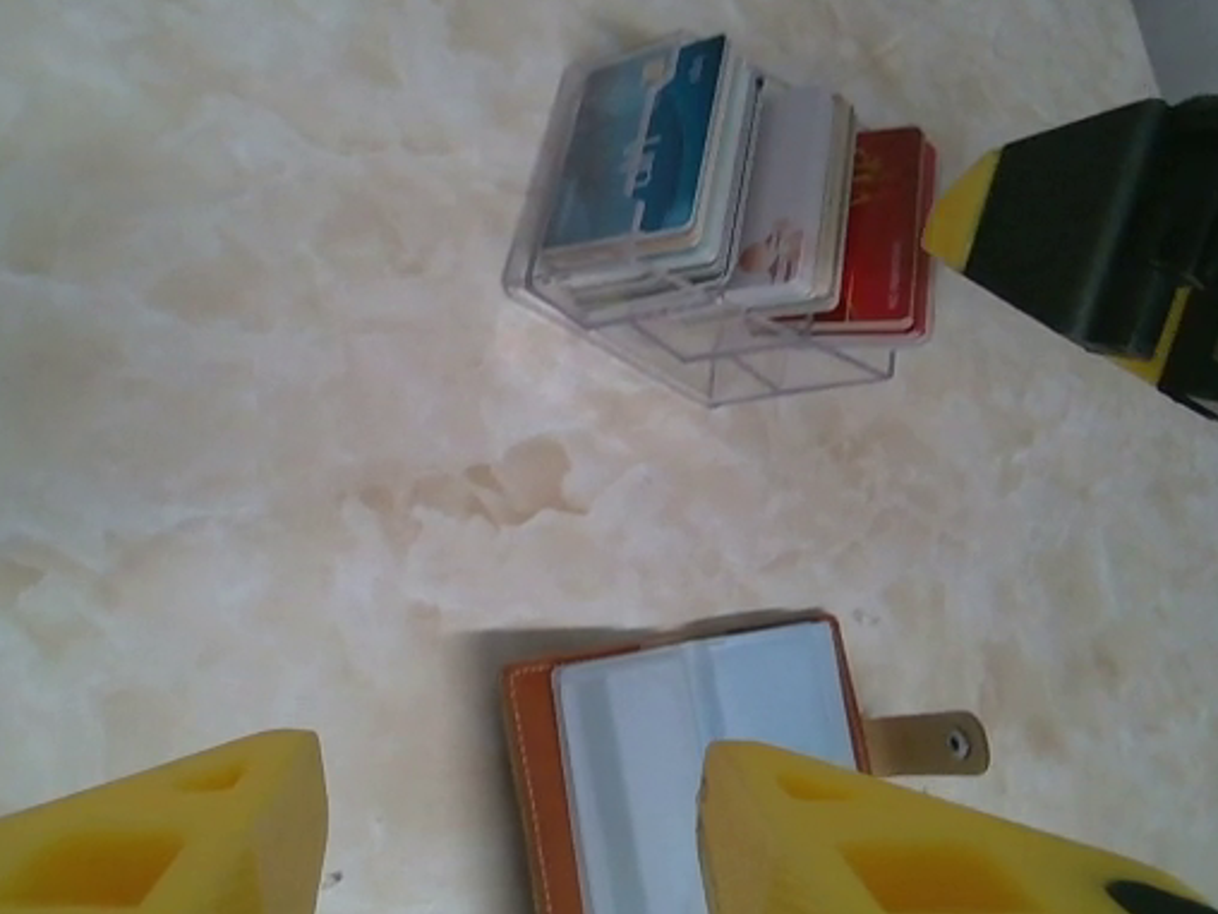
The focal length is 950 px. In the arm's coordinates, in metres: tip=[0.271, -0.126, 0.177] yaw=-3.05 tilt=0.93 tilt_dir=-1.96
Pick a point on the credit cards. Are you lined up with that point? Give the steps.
Credit cards: pixel (648, 147)
Where the gripper would land if lowered straight down: (147, 769)
Offset right in the image ≈ 0.123 m
Offset up in the image ≈ 0.196 m
Image right, in the arm's axes = (cos(yaw), sin(yaw)) = (cos(-3.05), sin(-3.05)) = (-0.996, -0.091)
Image up, in the arm's axes = (-sin(yaw), cos(yaw)) = (0.091, -0.996)
Move = offset right * image right + offset up * image up = 0.123 * (-0.996, -0.091) + 0.196 * (0.091, -0.996) = (-0.105, -0.206) m
Goal = tip + move = (0.271, -0.126) + (-0.105, -0.206) = (0.166, -0.332) m
Length of the move = sqrt((-0.105)^2 + (-0.206)^2) = 0.231 m
Lined up (within 0.02 m)? 0.231 >= 0.02, so no
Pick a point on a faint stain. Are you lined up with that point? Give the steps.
Faint stain: pixel (499, 483)
Where the gripper would land if lowered straight down: (147, 769)
Offset right in the image ≈ 0.095 m
Offset up in the image ≈ 0.087 m
Image right, in the arm's axes = (cos(yaw), sin(yaw)) = (cos(-3.05), sin(-3.05)) = (-0.996, -0.091)
Image up, in the arm's axes = (-sin(yaw), cos(yaw)) = (0.091, -0.996)
Move = offset right * image right + offset up * image up = 0.095 * (-0.996, -0.091) + 0.087 * (0.091, -0.996) = (-0.087, -0.095) m
Goal = tip + move = (0.271, -0.126) + (-0.087, -0.095) = (0.184, -0.221) m
Length of the move = sqrt((-0.087)^2 + (-0.095)^2) = 0.129 m
Lined up (within 0.02 m)? 0.129 >= 0.02, so no
